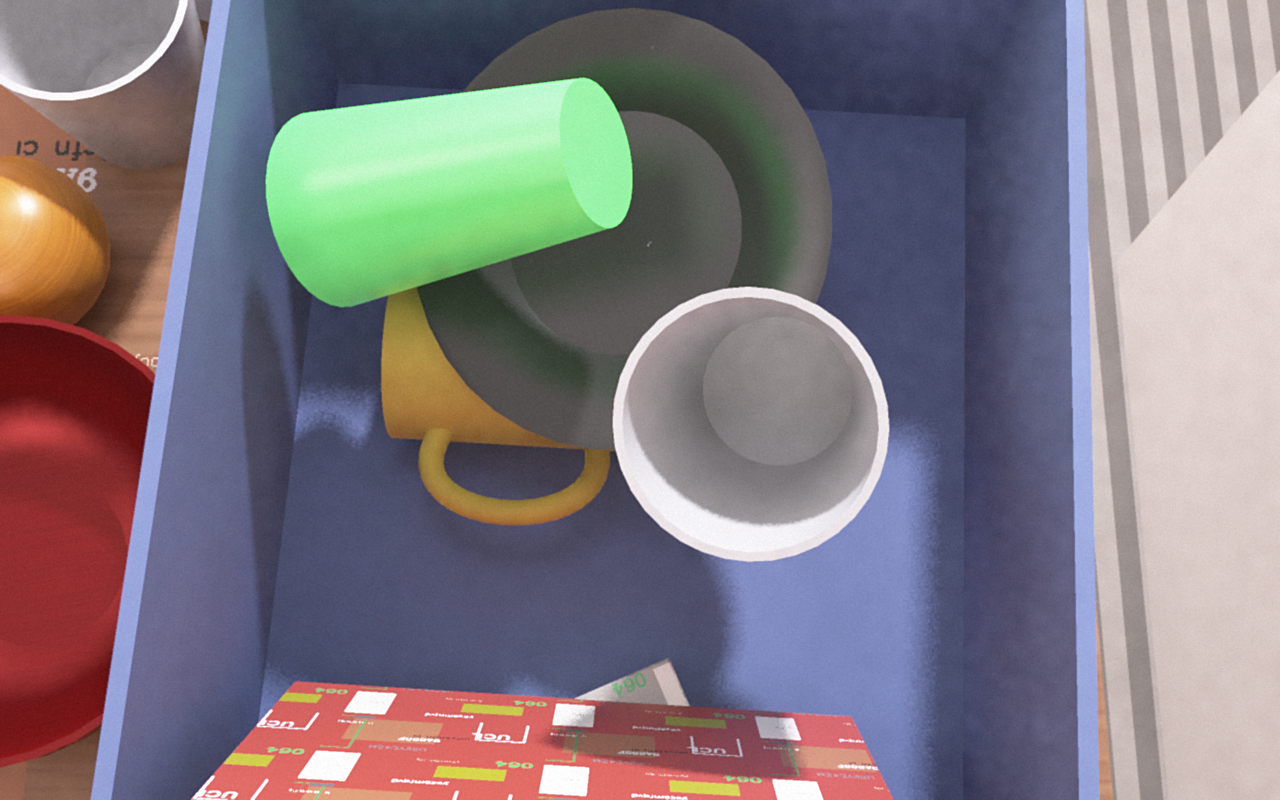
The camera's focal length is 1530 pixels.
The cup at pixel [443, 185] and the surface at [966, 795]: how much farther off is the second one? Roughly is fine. Around 0.10 meters
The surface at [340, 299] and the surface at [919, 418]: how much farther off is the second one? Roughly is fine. Around 0.10 meters
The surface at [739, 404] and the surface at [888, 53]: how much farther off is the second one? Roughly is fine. Around 0.10 meters
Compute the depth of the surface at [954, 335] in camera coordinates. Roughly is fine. Around 0.67 meters
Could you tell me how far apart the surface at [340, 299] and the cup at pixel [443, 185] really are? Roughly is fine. Around 0.07 meters
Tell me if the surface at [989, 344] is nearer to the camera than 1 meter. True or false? True
